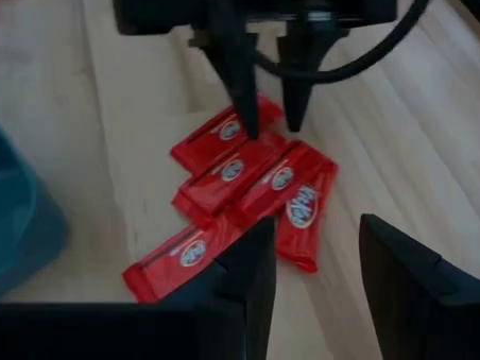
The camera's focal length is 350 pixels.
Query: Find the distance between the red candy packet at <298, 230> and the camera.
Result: The red candy packet at <298, 230> lies at roughly 0.234 m from the camera.
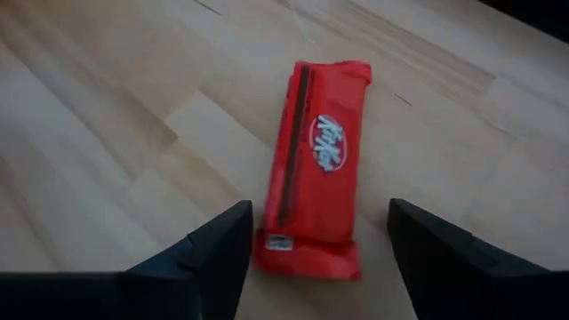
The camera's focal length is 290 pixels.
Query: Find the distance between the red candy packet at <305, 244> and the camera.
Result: The red candy packet lies at roughly 0.099 m from the camera.
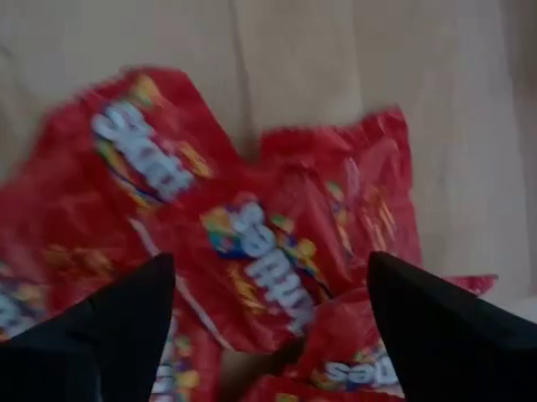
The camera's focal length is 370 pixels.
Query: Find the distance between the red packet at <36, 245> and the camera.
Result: The red packet at <36, 245> lies at roughly 0.121 m from the camera.
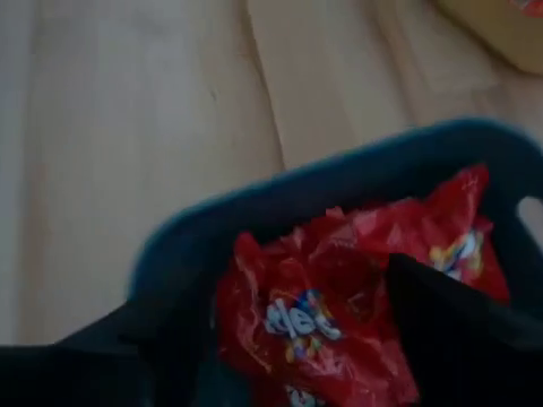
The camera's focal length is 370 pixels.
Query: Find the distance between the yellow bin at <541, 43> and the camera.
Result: The yellow bin lies at roughly 0.192 m from the camera.
